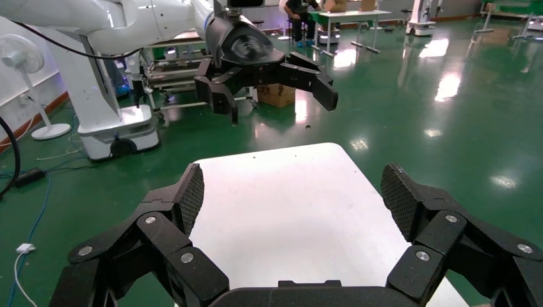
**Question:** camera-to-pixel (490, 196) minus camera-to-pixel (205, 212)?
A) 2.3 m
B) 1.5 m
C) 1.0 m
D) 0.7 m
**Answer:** C)

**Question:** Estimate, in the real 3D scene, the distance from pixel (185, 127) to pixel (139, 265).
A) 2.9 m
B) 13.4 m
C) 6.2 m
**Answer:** A)

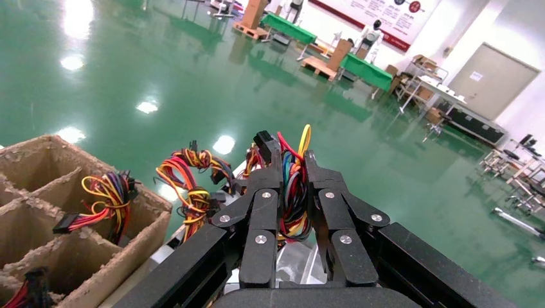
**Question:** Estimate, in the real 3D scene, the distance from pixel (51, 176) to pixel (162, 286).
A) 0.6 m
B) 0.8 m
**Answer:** A)

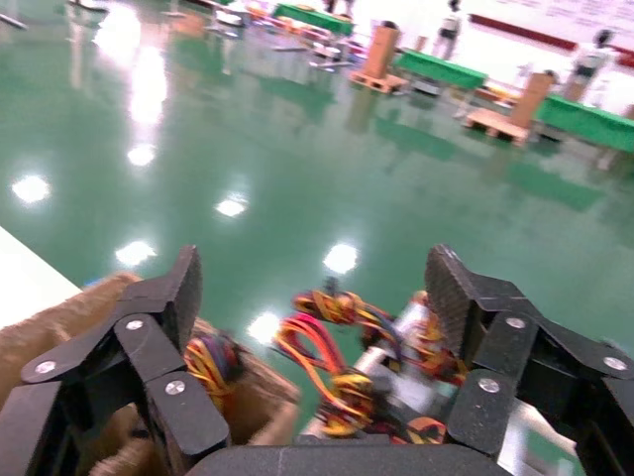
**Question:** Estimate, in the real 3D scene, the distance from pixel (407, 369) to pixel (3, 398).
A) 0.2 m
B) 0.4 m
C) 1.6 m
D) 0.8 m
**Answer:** B)

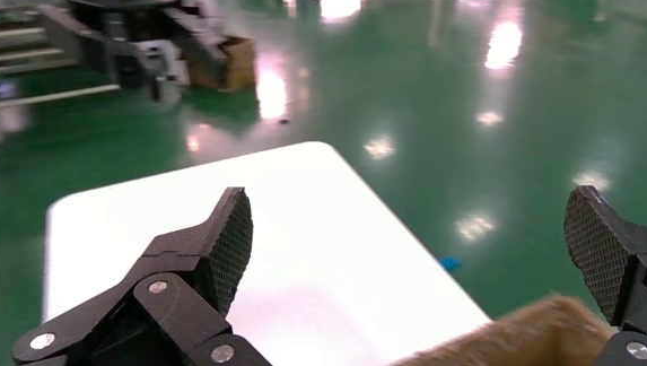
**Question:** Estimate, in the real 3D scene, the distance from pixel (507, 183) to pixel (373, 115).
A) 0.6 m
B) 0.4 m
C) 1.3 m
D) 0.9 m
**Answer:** D)

